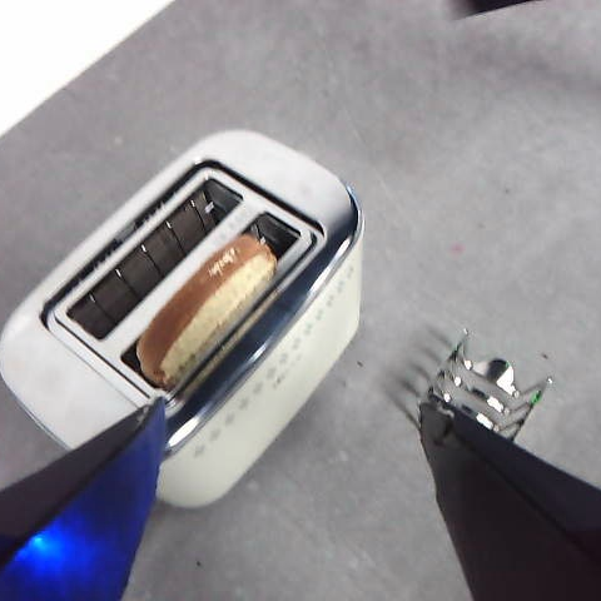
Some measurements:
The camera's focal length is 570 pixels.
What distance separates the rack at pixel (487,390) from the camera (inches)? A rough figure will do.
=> It's 20 inches away.
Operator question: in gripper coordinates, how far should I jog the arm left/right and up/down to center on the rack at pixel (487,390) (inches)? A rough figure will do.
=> In the end effector's frame, pointing the fingers straight at the rack at pixel (487,390) calls for a shift of 7 inches right and 7 inches down.
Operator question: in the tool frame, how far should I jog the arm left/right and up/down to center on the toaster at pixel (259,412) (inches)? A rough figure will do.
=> It's 1 inch to the left and 6 inches down.
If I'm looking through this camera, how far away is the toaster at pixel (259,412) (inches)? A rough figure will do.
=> Approximately 16 inches.
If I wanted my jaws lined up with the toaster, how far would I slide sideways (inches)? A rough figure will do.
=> About 1 inch to the left, I think.
